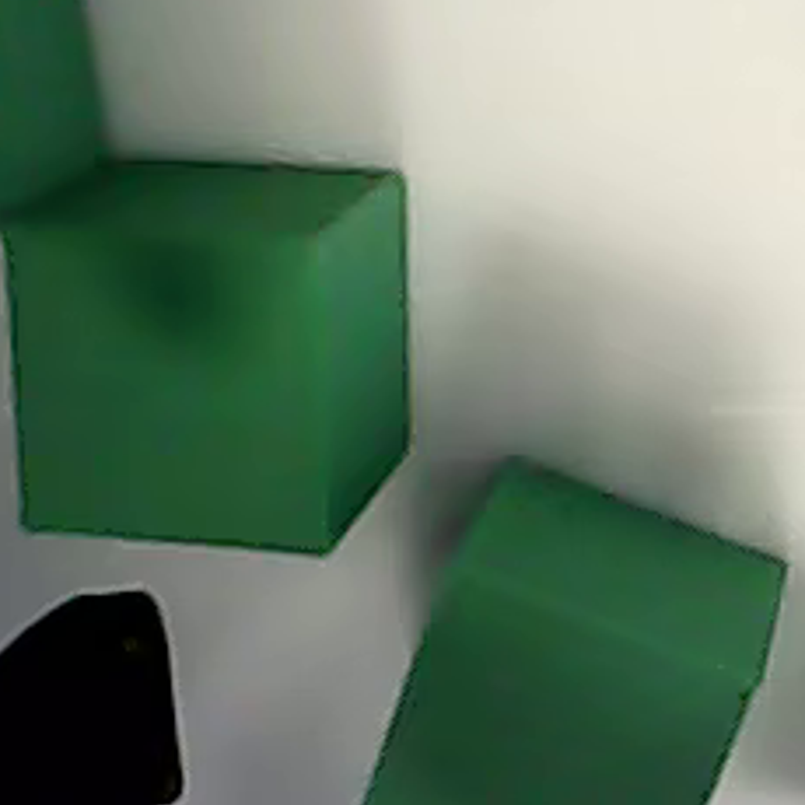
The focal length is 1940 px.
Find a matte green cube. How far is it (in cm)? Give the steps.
Position in the image: (593, 656)
Edges: (424, 641), (725, 757)
Apparent size = sqrt((725 - 424)^2 + (757 - 641)^2) = 323 px
Actual size ≈ 2.1 cm
Distance from the camera = focal length * actual size / apparent size = 1940 * 2.1 / 323 = 12.6 cm
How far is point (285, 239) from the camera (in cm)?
11.6
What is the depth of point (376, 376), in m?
0.127
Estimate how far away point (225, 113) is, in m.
0.133
